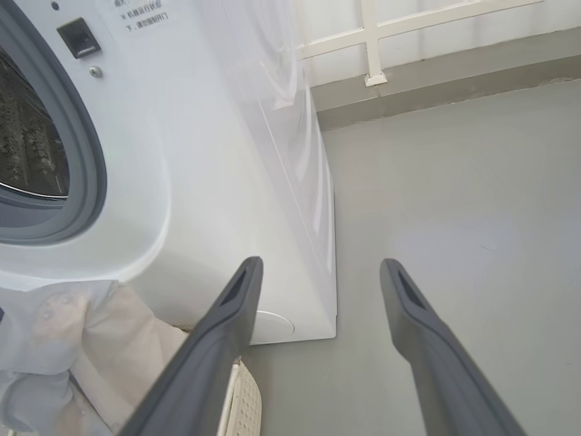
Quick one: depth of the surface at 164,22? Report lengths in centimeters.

17.6 centimeters

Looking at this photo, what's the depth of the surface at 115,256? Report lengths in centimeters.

37.0 centimeters

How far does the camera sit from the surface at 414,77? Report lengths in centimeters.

84.8 centimeters

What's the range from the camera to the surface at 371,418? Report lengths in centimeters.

36.8 centimeters

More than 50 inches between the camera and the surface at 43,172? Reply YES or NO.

NO

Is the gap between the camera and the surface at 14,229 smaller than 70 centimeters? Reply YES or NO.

YES

